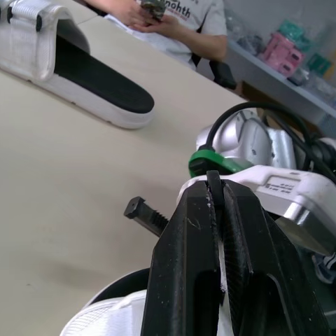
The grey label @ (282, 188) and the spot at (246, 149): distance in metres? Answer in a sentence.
The actual distance between the grey label @ (282, 188) and the spot at (246, 149) is close to 0.080 m.
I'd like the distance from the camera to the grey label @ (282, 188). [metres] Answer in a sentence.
The grey label @ (282, 188) sits 0.131 m from the camera.
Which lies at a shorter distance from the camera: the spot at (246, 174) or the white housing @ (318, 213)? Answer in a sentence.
Of the spot at (246, 174) and the white housing @ (318, 213), the shallower in depth is the white housing @ (318, 213).
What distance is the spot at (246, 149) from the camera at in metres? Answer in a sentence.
The z-distance from the camera to the spot at (246, 149) is 0.207 m.
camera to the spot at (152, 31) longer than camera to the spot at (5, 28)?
yes
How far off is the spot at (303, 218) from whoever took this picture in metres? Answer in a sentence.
Along the camera's viewing axis, the spot at (303, 218) is 0.119 m out.
